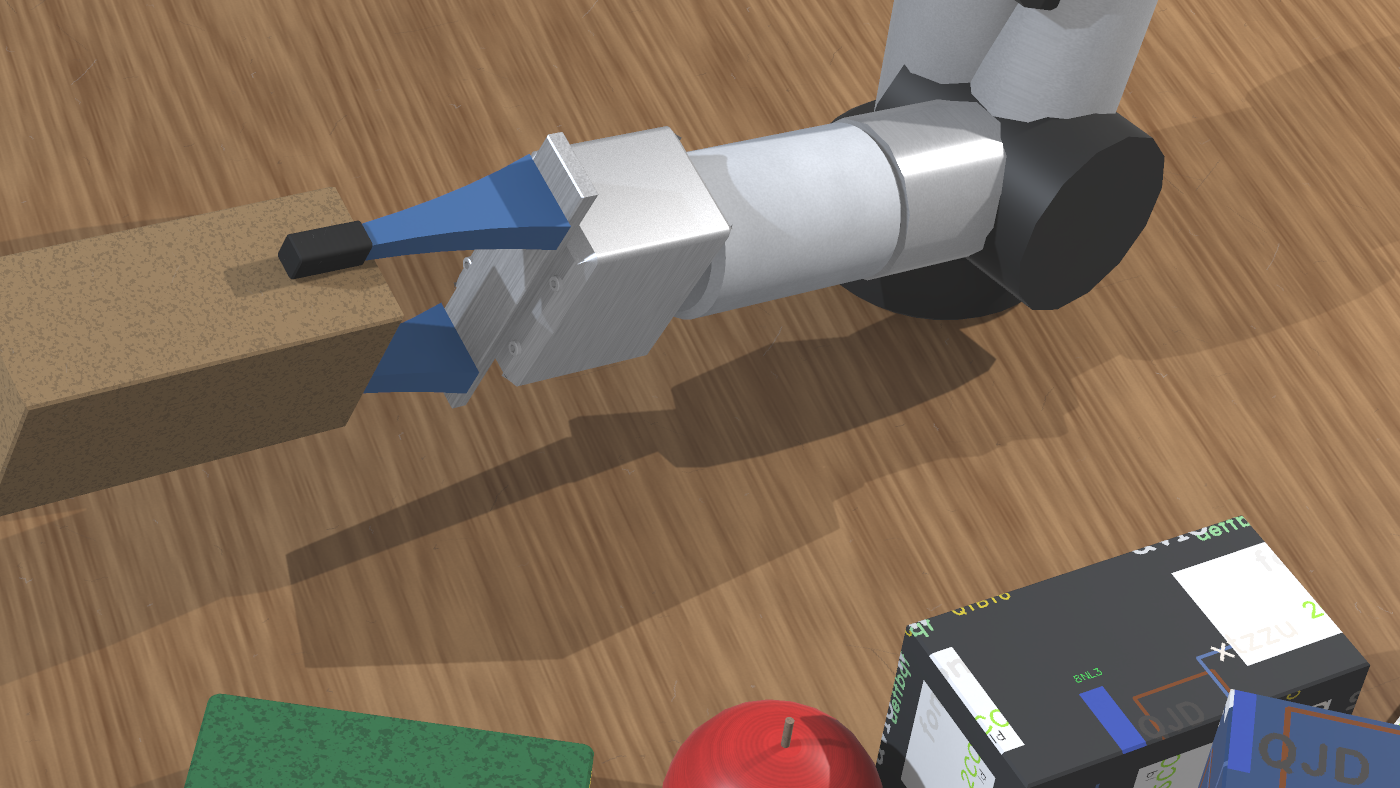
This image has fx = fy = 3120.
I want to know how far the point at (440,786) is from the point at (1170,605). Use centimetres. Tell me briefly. Taking depth into account, the point at (440,786) and the point at (1170,605) are 21.3 cm apart.
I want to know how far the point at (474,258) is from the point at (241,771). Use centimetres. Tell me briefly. Taking depth into account, the point at (474,258) and the point at (241,771) are 17.3 cm apart.
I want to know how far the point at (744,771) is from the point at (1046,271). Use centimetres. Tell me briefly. Taking depth into account, the point at (744,771) and the point at (1046,271) are 25.2 cm apart.
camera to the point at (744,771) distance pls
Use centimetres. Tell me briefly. The range from the camera to the point at (744,771) is 85.5 cm.
